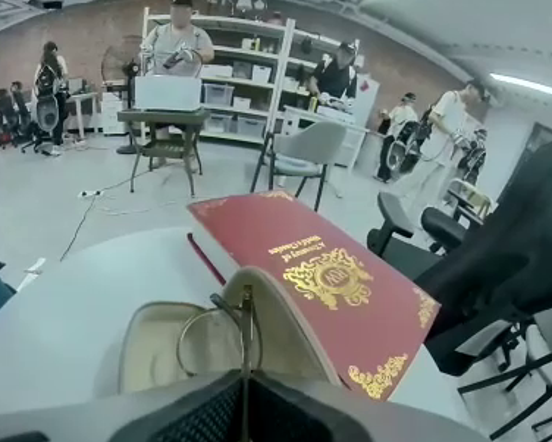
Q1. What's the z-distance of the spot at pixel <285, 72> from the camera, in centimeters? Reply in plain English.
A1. Seen from the camera, the spot at pixel <285, 72> lies at a depth of 318.8 centimeters.

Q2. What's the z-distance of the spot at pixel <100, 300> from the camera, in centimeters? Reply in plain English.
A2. Seen from the camera, the spot at pixel <100, 300> lies at a depth of 17.3 centimeters.

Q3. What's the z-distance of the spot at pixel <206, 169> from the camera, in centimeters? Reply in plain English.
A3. Seen from the camera, the spot at pixel <206, 169> lies at a depth of 247.4 centimeters.

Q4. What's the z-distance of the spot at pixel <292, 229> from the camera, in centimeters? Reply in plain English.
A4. Seen from the camera, the spot at pixel <292, 229> lies at a depth of 27.5 centimeters.

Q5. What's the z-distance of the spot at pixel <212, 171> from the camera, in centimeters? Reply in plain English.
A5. Seen from the camera, the spot at pixel <212, 171> lies at a depth of 246.6 centimeters.

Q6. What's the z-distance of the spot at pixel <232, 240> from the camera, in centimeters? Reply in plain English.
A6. Seen from the camera, the spot at pixel <232, 240> lies at a depth of 22.4 centimeters.

